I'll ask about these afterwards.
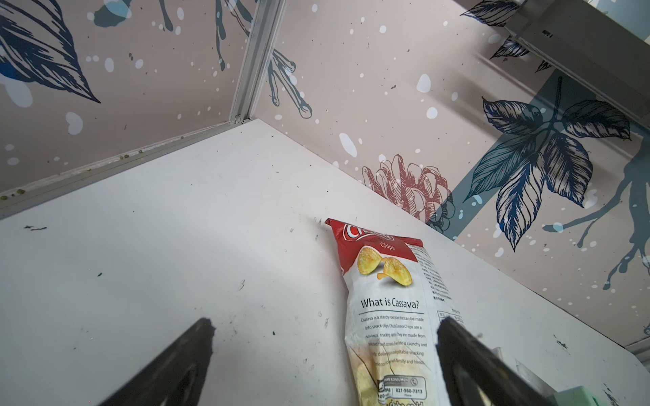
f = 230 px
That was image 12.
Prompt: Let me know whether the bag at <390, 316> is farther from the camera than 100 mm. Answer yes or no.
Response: Yes

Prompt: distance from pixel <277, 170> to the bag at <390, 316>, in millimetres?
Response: Approx. 298 mm

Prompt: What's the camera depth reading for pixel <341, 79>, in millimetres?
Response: Approx. 520 mm

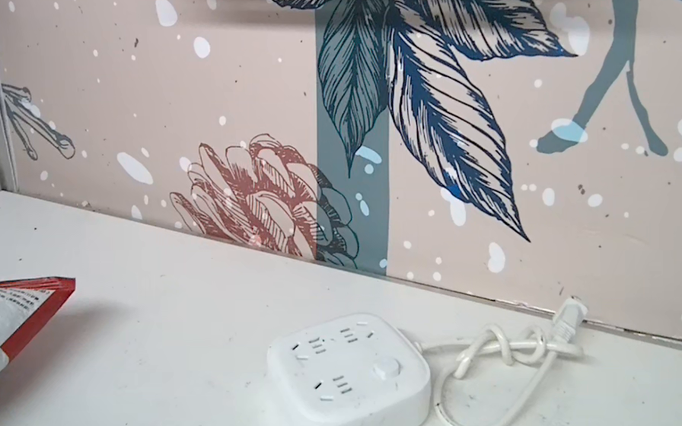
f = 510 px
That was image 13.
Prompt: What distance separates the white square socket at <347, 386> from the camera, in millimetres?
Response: Approx. 340 mm

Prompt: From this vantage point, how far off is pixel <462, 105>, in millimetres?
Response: Approx. 476 mm

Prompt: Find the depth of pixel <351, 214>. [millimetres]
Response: Approx. 565 mm

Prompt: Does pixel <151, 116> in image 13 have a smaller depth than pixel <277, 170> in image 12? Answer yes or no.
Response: No

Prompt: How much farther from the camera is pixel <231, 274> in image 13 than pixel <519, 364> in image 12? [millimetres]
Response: 234 mm

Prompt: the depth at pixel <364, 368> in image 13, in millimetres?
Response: Approx. 353 mm

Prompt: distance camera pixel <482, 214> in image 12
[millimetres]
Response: Approx. 576 mm

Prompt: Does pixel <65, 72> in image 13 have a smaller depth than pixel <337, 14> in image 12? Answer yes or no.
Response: No

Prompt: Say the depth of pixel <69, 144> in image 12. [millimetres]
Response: Approx. 275 mm

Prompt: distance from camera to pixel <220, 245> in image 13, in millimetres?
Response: Approx. 590 mm

